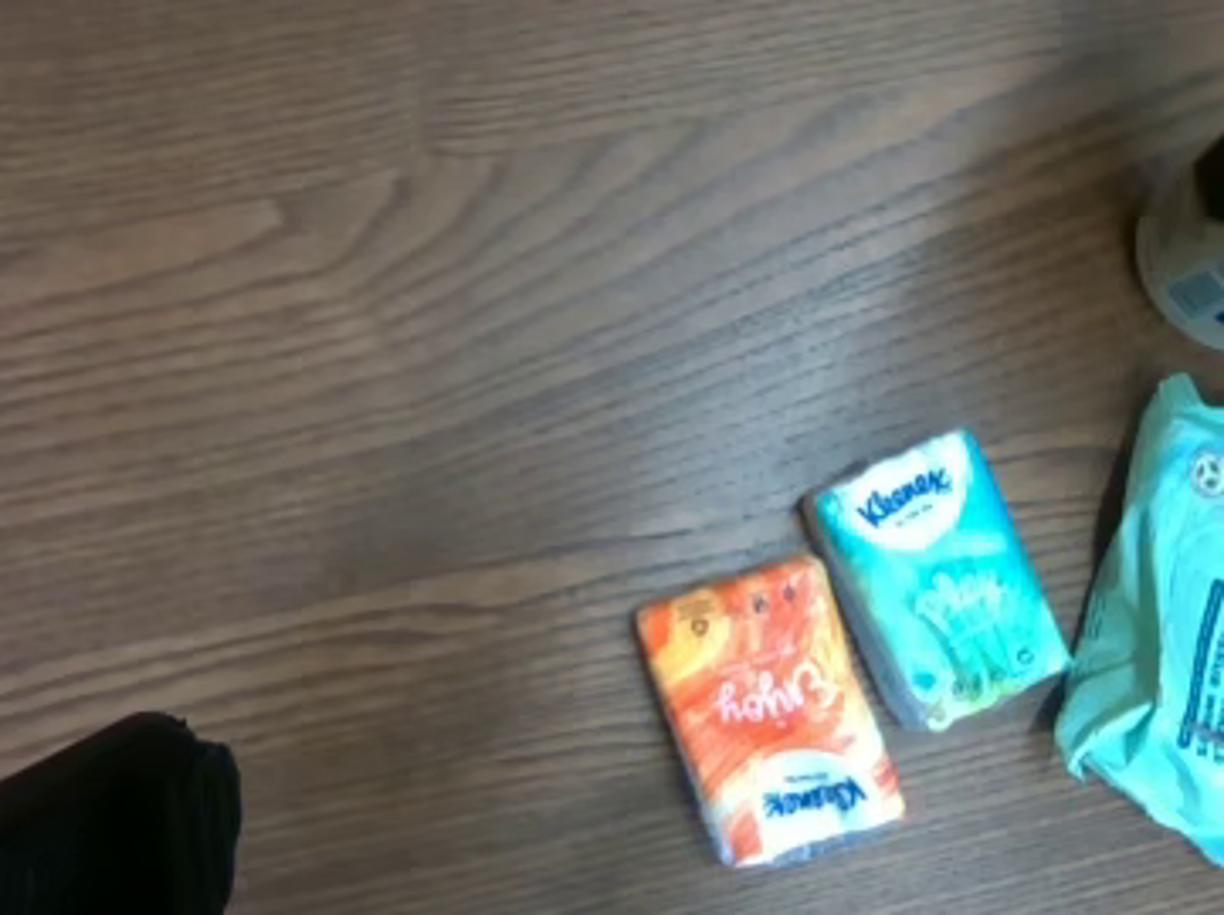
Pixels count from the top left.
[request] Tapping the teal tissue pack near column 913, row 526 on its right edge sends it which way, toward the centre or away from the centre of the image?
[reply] toward the centre
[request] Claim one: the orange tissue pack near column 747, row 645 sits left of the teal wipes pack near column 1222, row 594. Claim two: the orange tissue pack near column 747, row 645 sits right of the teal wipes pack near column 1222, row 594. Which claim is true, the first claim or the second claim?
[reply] the first claim
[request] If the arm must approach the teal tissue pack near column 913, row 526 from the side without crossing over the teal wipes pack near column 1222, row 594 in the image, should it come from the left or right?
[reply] left
